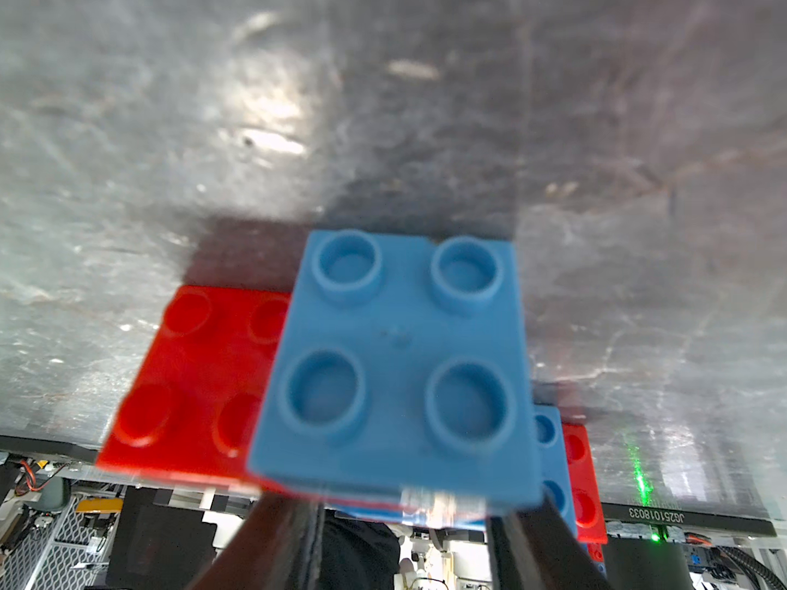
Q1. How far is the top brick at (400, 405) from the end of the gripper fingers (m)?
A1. approximately 0.062m

